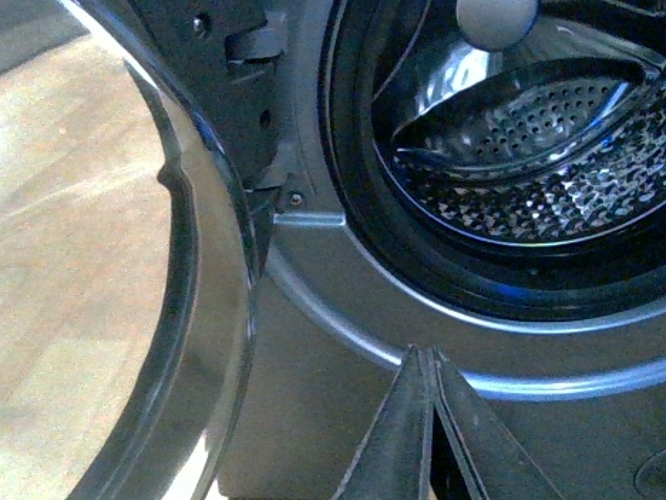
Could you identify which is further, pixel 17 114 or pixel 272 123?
pixel 272 123

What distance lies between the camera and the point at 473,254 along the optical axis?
501 millimetres

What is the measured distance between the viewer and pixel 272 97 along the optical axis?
344 millimetres

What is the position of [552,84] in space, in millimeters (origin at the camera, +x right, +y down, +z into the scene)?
(313, -234, 795)

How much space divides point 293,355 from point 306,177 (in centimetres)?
16.4

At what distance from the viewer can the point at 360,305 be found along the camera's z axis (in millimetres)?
459

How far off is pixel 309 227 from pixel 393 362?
0.147 meters

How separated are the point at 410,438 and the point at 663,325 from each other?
1.523 ft

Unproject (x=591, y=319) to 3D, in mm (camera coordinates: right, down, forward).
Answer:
(217, 58, 464)

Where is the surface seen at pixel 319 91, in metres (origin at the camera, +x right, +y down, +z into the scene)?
(-0.008, -0.102, 0.369)

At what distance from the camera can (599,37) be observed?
2.484 ft

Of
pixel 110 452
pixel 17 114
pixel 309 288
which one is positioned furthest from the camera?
pixel 309 288

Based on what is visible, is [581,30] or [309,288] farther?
[581,30]

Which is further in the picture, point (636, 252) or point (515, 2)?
point (515, 2)

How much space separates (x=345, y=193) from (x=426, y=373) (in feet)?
1.078

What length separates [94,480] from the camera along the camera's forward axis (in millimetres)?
305

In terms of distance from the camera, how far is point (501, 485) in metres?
0.065

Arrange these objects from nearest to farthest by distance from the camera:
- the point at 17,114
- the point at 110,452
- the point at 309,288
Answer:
1. the point at 17,114
2. the point at 110,452
3. the point at 309,288

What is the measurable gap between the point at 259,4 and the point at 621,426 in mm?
473

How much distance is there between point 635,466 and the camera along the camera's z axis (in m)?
0.544

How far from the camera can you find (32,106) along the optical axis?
20.5 cm

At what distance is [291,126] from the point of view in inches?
14.77

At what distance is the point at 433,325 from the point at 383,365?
2.22 inches
